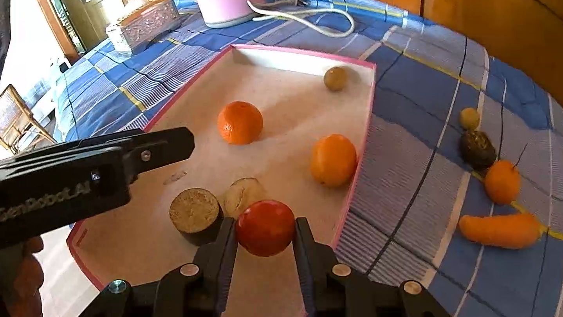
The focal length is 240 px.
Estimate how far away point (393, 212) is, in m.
0.16
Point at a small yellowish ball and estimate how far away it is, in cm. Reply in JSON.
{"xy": [468, 118], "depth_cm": 18.6}
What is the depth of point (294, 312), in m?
0.13
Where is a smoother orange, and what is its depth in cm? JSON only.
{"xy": [240, 120], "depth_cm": 19.5}
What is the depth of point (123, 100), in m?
0.33
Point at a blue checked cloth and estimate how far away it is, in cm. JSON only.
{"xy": [396, 244], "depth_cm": 14.3}
